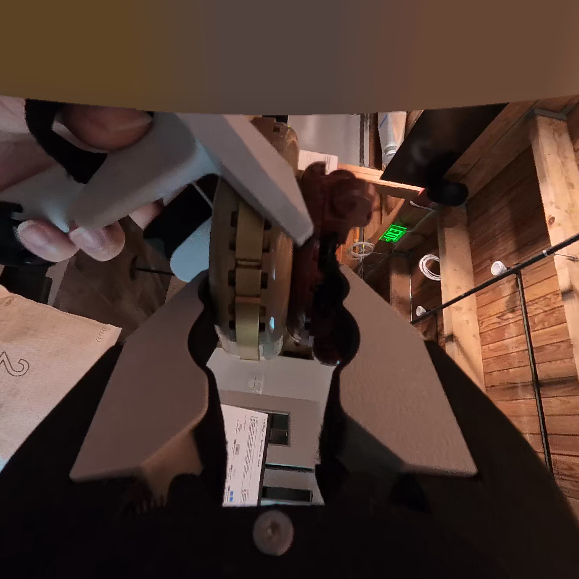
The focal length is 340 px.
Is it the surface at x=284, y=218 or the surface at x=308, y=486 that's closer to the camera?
the surface at x=284, y=218
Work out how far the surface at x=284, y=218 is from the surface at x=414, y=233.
482.6 cm
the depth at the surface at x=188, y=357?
8.6 cm
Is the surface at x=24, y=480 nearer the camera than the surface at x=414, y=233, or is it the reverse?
the surface at x=24, y=480
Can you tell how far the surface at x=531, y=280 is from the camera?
291.7 cm
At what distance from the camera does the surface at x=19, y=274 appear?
57.2 cm
